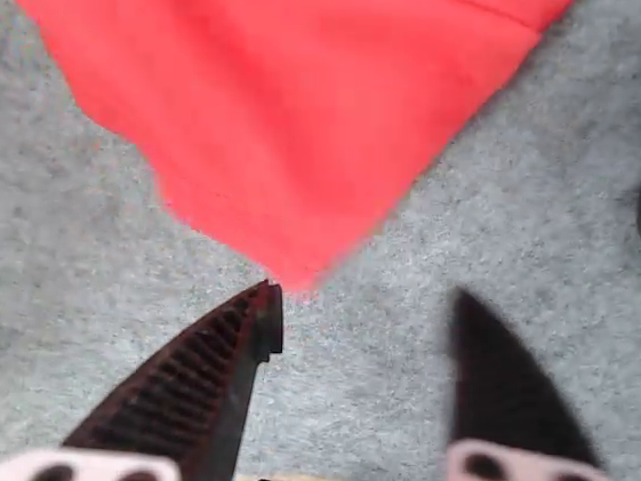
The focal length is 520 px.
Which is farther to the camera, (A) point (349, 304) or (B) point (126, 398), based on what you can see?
(A) point (349, 304)

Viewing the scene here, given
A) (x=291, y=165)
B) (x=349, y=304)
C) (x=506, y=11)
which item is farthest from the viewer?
(x=349, y=304)

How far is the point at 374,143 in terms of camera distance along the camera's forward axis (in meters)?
0.162

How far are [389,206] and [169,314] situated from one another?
95 millimetres

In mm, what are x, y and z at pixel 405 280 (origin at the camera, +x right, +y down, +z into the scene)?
(31, 15, 190)

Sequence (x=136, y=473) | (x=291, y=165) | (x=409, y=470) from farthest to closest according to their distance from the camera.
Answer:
(x=409, y=470) → (x=291, y=165) → (x=136, y=473)

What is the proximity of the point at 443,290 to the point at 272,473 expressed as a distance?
129 millimetres

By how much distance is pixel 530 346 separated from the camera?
20.4 cm

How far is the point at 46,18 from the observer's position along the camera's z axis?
0.147 m

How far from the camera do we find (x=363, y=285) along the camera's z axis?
0.629 feet

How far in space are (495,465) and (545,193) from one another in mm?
116

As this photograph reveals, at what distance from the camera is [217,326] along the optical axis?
0.115 metres

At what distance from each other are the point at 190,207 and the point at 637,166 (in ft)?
0.475

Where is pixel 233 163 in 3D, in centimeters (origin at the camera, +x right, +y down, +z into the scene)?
(-2.8, -2.5, 16.7)

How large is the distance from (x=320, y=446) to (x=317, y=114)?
0.507ft

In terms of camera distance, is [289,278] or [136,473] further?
[289,278]

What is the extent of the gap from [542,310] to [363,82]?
0.356 feet

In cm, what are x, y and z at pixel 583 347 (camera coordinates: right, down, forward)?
(10.1, 4.1, 20.3)

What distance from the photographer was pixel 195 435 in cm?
8.6

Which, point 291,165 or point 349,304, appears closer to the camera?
point 291,165

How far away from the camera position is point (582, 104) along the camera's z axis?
0.155 metres

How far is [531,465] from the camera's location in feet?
0.247

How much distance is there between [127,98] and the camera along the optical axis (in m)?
0.157
